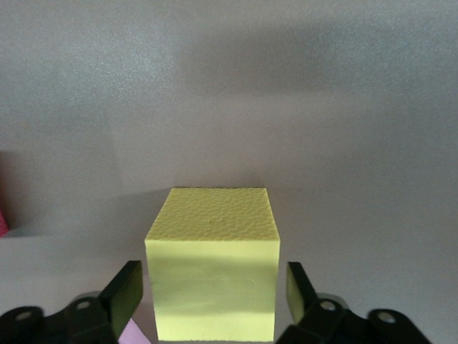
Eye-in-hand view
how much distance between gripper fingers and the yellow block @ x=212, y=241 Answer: ~52 mm
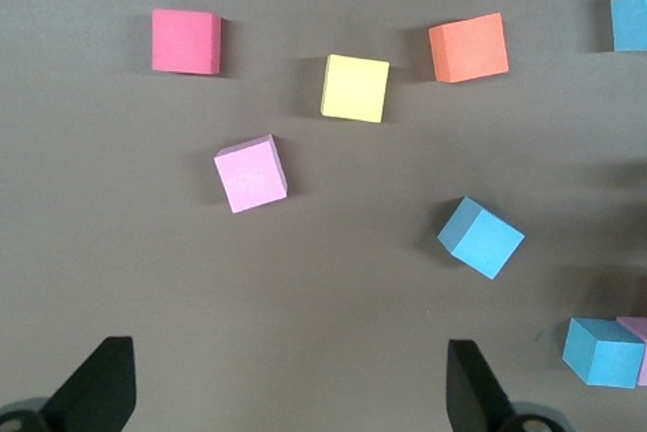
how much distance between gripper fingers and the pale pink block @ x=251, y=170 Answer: ~400 mm
